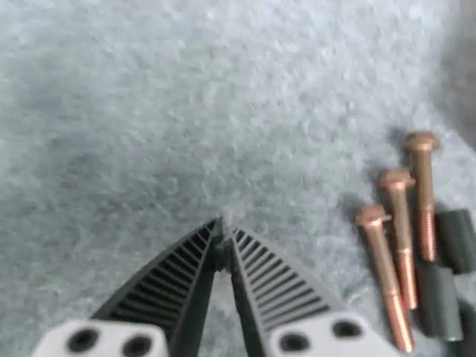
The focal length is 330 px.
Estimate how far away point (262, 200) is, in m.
0.188
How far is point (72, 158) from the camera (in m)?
0.190
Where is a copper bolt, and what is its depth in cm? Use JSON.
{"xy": [422, 143], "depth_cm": 19.1}
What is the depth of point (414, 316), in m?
0.173
